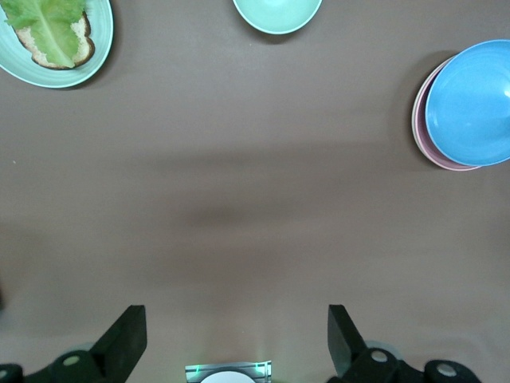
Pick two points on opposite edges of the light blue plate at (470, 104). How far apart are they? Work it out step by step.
Actual size: about 19.6 cm
Opposite edges: (467, 49), (467, 164)
Size in pixels = 164 - 49 = 115 px
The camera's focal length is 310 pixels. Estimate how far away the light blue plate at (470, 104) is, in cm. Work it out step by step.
Distance from the camera = focal length * actual size / size in pixels = 310 * 19.6 / 115 = 52.8 cm
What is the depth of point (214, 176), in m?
0.553
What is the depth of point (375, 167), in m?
0.570
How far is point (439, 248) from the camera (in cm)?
63.6
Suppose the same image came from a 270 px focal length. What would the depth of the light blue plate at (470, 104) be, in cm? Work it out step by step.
Distance from the camera = focal length * actual size / size in pixels = 270 * 19.6 / 115 = 46.0 cm
